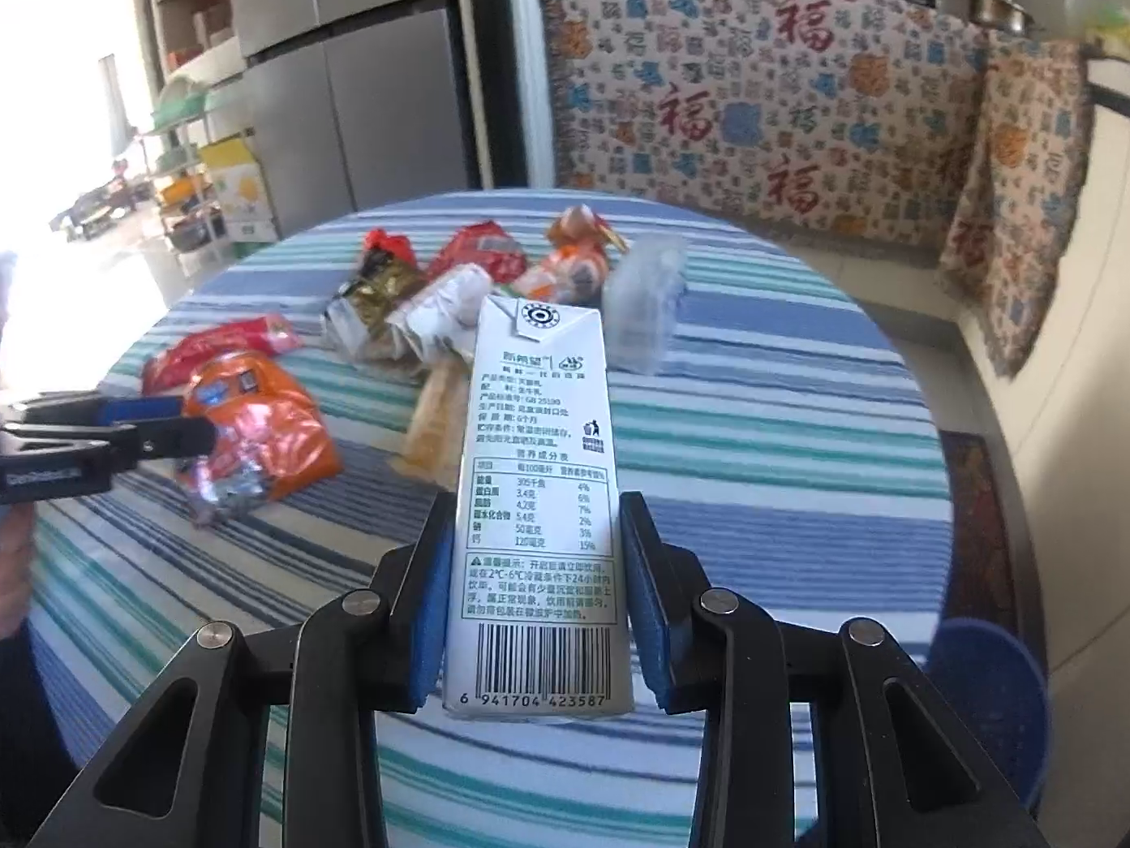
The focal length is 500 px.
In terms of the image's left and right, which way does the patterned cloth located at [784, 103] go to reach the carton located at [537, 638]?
left
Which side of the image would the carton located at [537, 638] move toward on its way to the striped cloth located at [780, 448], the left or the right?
right
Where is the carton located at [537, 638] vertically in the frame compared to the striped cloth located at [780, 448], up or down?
down
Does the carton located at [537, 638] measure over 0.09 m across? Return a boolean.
false
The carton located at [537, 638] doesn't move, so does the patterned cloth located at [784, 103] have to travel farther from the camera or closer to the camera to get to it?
closer
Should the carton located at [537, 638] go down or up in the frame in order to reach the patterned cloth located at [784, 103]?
up
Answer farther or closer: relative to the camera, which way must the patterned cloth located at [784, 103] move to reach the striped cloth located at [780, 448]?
closer
